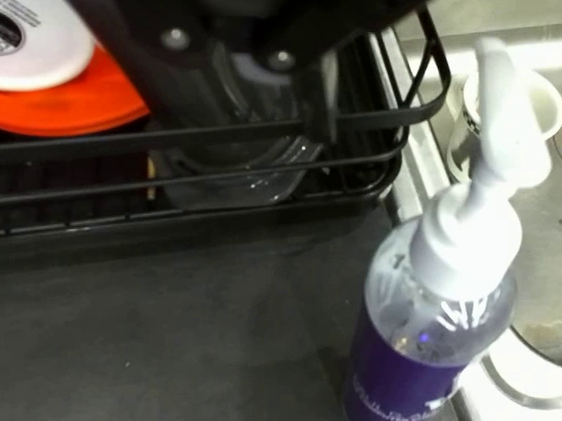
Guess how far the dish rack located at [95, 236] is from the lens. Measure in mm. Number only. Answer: 367
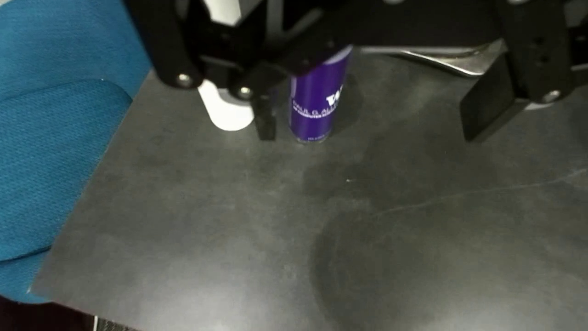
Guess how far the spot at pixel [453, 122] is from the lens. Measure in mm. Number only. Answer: 263
